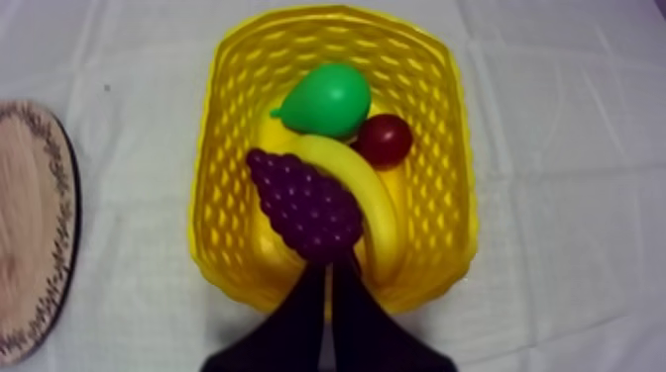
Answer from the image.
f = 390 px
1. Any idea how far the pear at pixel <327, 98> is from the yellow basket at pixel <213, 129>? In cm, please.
9.4 centimeters.
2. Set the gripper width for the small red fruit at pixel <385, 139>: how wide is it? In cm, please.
4.4 centimeters.
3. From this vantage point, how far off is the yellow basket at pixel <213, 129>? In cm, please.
24.7 centimeters.
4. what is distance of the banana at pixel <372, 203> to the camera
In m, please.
0.291 meters.
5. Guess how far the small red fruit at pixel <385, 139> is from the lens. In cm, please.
30.8 centimeters.
